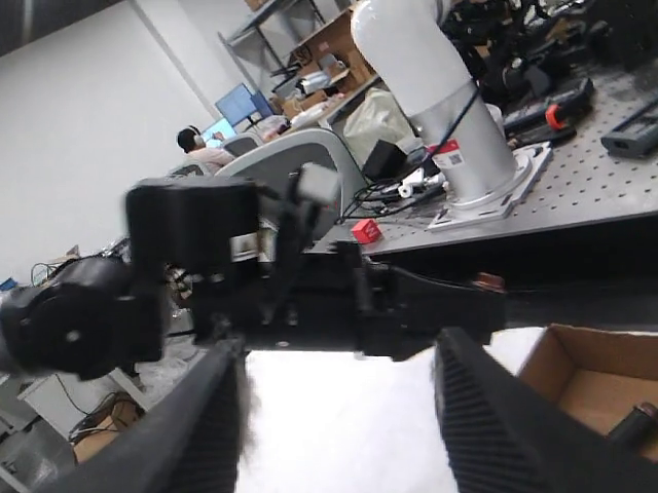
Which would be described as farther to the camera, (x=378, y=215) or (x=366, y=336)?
(x=378, y=215)

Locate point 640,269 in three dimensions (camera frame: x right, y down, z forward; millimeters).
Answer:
(313, 45, 521)

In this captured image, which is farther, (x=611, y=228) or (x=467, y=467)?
(x=611, y=228)

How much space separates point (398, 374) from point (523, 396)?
1.714 feet

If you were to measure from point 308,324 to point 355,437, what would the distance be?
11.23 inches

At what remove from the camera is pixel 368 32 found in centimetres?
64.0

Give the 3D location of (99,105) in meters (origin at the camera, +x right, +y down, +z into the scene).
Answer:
(-1.887, -0.966, 4.104)

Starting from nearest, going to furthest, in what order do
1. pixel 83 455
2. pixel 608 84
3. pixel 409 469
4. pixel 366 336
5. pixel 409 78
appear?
pixel 366 336, pixel 409 469, pixel 409 78, pixel 608 84, pixel 83 455

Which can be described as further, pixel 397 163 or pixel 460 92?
pixel 397 163

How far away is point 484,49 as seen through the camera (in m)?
1.39

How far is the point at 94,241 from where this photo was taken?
3.84m

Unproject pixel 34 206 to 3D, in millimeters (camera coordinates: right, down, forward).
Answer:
(-2172, -132, 3705)

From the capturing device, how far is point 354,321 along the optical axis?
0.31 m

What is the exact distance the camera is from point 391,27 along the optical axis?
24.72 inches

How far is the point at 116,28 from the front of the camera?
14.022ft

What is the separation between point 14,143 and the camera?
3.74 meters

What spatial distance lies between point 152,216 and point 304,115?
341.8 centimetres

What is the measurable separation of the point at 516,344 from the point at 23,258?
152.75 inches

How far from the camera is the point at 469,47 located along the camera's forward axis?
1.39 meters

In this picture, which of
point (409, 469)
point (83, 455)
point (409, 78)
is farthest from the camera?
point (83, 455)

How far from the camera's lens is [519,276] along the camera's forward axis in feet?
2.06

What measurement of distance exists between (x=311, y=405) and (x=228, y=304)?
1.245ft

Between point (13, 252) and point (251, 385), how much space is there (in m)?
3.51
